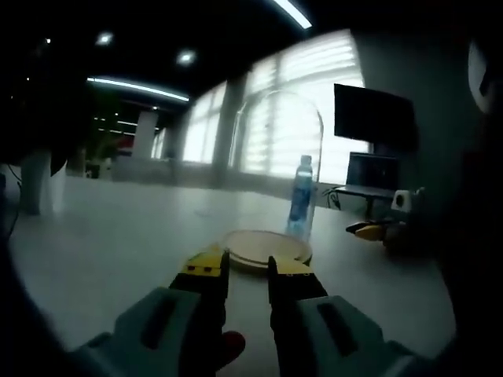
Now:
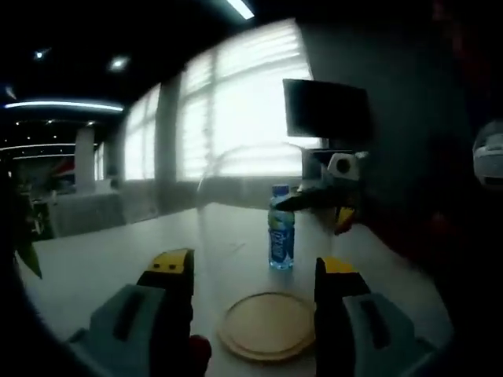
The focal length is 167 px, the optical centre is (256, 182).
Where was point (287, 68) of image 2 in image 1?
[343, 77]
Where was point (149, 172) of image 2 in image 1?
[207, 160]
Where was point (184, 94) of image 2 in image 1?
[248, 93]
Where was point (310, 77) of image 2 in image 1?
[363, 85]
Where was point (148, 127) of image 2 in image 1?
[212, 119]
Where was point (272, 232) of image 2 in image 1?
[293, 192]
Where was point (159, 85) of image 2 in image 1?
[225, 82]
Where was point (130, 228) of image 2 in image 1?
[179, 190]
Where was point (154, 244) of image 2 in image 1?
[196, 200]
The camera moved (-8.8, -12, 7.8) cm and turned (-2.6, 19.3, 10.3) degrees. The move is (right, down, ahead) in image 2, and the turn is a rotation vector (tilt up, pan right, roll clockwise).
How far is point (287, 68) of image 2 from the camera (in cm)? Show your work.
In image 1: (343, 77)
Lens distortion: too large to triangulate
Depth by eye: about 136.7 cm
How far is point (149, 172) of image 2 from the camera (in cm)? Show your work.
In image 1: (207, 160)
Lens distortion: too large to triangulate
Depth by eye: about 245.3 cm
